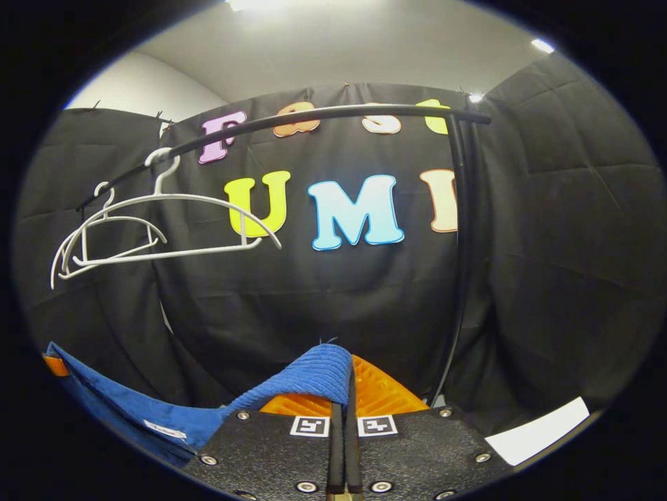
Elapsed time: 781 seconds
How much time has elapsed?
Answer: 781 seconds
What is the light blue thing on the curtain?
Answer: It is a decorative letter M.
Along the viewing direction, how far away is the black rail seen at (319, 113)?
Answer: ~0.210 m.
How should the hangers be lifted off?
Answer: By the hook, lifting up gently.
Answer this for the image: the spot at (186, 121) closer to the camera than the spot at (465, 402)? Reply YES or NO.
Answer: NO.
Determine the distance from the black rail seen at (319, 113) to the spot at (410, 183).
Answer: ~0.710 m.
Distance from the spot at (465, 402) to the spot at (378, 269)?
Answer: ~0.983 m.
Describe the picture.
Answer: A gripper holds blue ribbed fabric near a black rack with pale hangers, in front of black curtains with colorful letters.
